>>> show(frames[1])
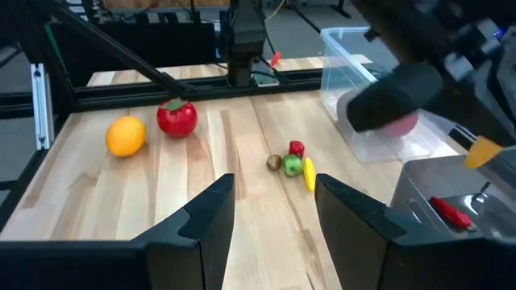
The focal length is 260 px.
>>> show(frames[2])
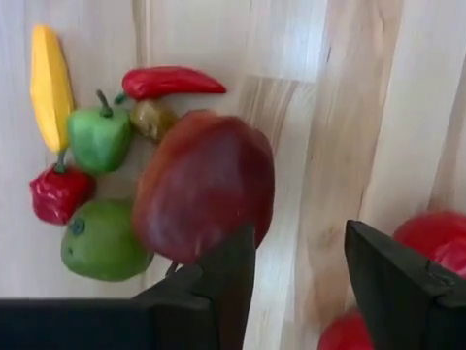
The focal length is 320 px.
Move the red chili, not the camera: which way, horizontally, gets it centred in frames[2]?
right

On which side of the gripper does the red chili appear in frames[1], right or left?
right

